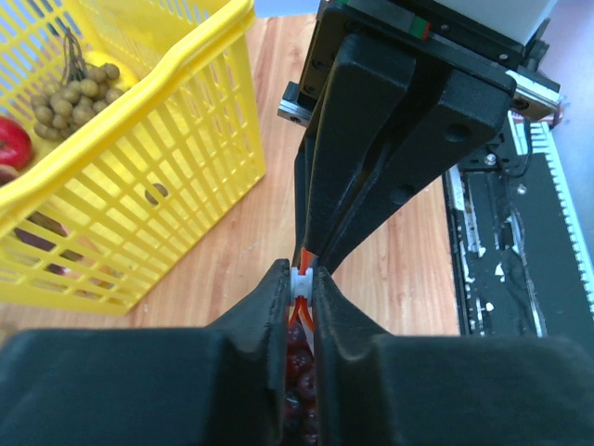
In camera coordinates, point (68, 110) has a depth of 475 millimeters.
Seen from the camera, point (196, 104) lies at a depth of 298 millimeters.
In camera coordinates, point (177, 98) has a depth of 275 millimeters.
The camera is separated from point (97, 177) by 264 millimeters.
